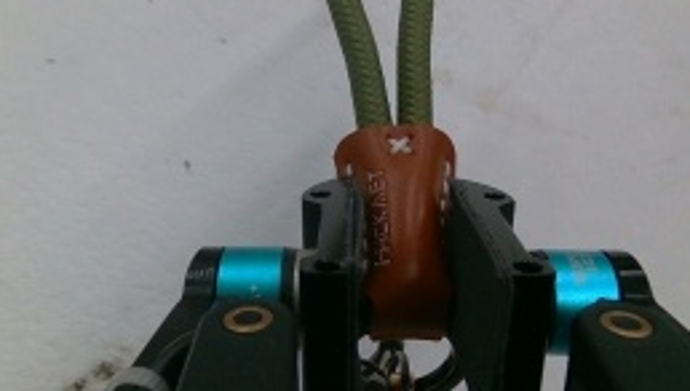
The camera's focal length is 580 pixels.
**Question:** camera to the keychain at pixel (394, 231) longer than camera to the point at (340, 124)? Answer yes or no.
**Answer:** no

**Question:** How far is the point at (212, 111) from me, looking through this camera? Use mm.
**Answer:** approx. 180 millimeters

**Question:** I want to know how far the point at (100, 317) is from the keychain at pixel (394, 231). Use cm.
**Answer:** approx. 9 centimeters

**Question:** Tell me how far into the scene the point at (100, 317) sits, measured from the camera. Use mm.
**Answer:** approx. 150 millimeters

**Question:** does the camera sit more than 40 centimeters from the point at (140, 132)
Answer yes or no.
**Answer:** no

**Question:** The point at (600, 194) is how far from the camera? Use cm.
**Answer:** approx. 18 centimeters

